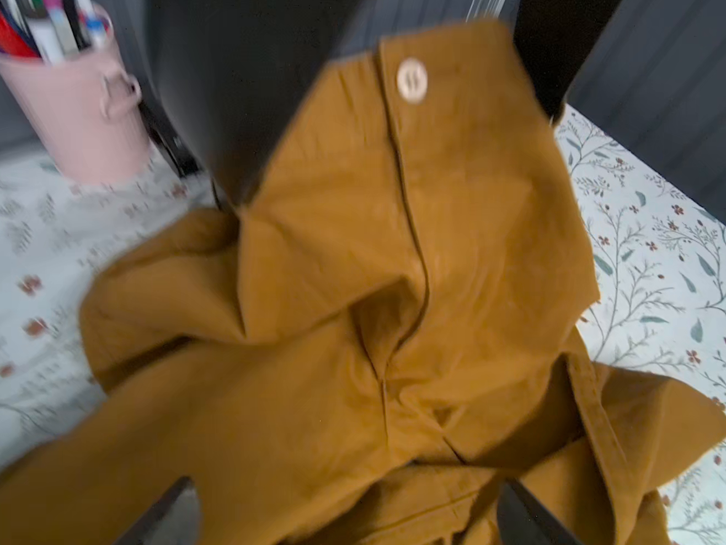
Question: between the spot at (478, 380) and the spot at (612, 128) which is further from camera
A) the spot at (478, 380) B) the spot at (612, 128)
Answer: B

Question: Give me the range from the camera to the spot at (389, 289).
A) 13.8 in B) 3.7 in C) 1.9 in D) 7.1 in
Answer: D

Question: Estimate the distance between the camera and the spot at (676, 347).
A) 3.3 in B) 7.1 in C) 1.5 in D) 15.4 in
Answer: D

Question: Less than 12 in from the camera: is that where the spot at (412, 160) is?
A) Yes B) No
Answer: A

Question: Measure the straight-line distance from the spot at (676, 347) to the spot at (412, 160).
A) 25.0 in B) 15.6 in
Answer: B

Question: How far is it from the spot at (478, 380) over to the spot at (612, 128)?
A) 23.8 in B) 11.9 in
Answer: A

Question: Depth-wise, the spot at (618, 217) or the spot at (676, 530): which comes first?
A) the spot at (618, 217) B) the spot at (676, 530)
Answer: B

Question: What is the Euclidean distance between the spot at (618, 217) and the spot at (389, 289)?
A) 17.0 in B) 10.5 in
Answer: A

